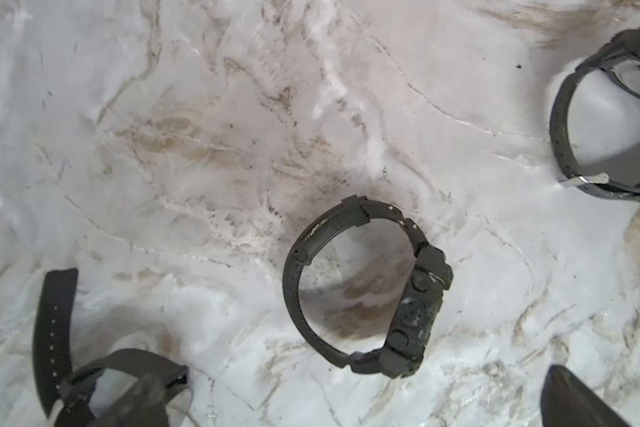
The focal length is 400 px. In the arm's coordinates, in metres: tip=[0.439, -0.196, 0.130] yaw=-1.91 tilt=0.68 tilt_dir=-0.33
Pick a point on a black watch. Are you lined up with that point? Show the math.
Black watch: pixel (366, 289)
Spot straight below the gripper: (344, 318)
Gap right in the image ≈ 0.011 m
Gap up in the image ≈ 0.013 m
Image right, in the arm's axes = (cos(yaw), sin(yaw)) = (cos(-1.91), sin(-1.91)) = (-0.333, -0.943)
Image up, in the arm's axes = (-sin(yaw), cos(yaw)) = (0.943, -0.333)
Move = gap right · image right + gap up · image up = 0.011 · (-0.333, -0.943) + 0.013 · (0.943, -0.333) = (0.009, -0.015) m
Goal = tip + move = (0.439, -0.196) + (0.009, -0.015) = (0.448, -0.211) m
Distance to move = √(0.009² + (-0.015)²) = 0.017 m
Lined up (within 0.02 m)? 0.017 < 0.02, so yes
